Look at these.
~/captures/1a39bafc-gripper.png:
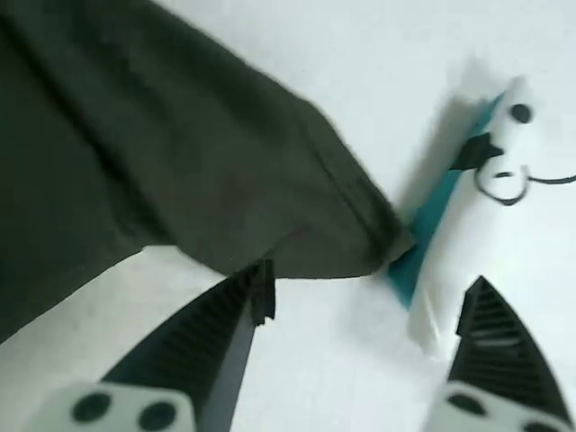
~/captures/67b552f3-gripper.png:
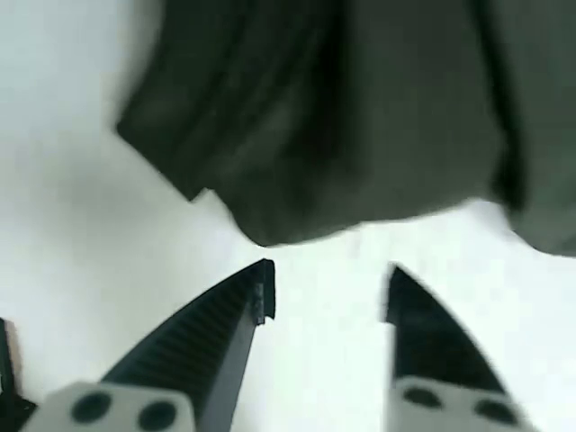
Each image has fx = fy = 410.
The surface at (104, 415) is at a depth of 0.071 m.
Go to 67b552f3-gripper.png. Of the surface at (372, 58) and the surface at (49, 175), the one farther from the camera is the surface at (49, 175).
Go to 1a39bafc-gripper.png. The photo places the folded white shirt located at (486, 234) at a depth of 0.202 m.
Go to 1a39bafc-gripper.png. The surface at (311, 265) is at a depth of 0.233 m.
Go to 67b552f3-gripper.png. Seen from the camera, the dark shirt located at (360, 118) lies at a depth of 0.148 m.
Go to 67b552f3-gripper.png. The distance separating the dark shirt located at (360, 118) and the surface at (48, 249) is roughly 0.177 m.
